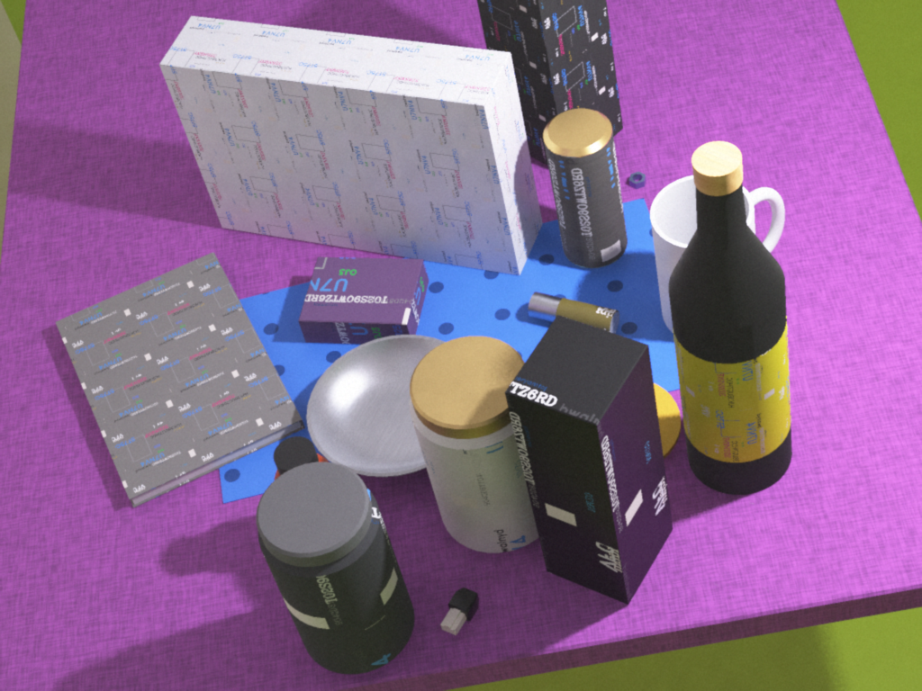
I'm wondering how far the bowl @ [370, 408] is from the bottle @ [730, 337]. I need it in centimetres. Roughly is fine. Answer: Somewhere around 34 centimeters.
Check whether the width of the bottle @ [730, 337] is under 3.4 centimeters. Answer: Nope.
Do you know how wide the jar @ [335, 567] is? I need it in centimetres. Roughly is fine. Answer: I'd estimate 8 centimeters.
